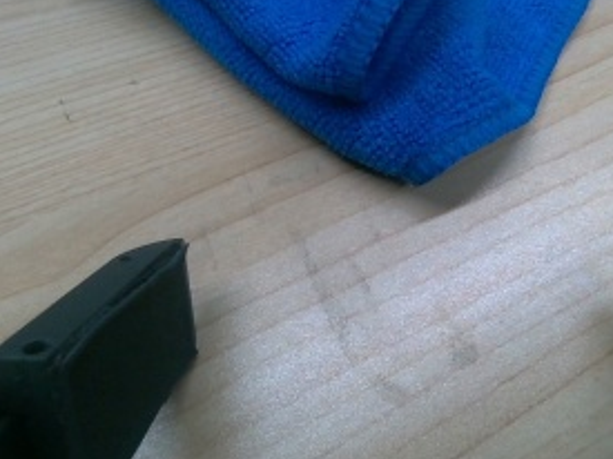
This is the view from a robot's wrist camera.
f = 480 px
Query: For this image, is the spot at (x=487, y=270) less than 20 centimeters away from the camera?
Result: yes
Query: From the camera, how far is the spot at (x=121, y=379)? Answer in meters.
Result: Depth: 0.068 meters.
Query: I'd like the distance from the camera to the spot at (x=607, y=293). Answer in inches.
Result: Looks like 3.8 inches.
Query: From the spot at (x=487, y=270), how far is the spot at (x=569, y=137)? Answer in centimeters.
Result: Around 4.4 centimeters, point to point.
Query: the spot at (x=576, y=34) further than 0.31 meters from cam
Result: no
